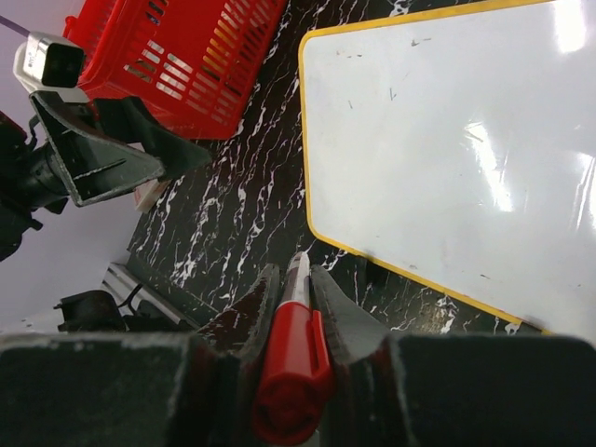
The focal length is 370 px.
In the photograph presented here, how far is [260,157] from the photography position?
56.7 cm

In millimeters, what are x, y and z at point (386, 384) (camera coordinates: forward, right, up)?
(35, 8, -15)

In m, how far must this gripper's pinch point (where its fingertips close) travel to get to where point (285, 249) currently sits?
0.324

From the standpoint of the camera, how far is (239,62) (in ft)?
1.994

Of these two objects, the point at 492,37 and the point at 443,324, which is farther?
the point at 443,324

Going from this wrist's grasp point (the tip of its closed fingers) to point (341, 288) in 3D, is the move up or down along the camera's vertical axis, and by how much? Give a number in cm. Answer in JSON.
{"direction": "down", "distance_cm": 4.7}

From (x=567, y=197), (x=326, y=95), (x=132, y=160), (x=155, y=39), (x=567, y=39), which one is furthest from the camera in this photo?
(x=155, y=39)

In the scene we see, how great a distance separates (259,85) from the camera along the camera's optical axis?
634 mm

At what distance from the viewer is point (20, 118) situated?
0.640 meters

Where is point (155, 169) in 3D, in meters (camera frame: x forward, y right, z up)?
(0.307, -0.124, 0.049)

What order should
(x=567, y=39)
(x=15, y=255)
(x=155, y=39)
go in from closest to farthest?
(x=567, y=39) → (x=155, y=39) → (x=15, y=255)

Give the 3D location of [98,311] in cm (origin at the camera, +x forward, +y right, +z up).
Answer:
(49.1, -27.6, -11.4)

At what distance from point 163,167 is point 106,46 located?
9.57 inches

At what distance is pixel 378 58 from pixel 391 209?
12.4cm

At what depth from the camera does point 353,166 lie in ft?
1.117

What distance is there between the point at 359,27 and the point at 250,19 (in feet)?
1.285

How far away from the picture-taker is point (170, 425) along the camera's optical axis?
0.030 m

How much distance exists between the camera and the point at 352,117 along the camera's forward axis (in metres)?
0.324

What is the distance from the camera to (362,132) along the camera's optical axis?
319 mm

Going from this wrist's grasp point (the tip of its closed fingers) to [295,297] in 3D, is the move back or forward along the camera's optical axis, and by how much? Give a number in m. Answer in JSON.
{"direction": "back", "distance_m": 0.042}

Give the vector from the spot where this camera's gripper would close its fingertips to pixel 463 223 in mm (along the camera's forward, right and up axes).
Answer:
(124, 123, 23)

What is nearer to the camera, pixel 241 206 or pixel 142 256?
pixel 241 206

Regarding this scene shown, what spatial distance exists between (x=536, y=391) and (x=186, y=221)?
662 mm

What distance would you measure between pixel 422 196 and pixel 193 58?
1.391ft

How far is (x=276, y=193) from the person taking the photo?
0.519 meters

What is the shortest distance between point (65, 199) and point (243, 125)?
0.312m

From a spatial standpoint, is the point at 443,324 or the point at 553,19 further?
the point at 443,324
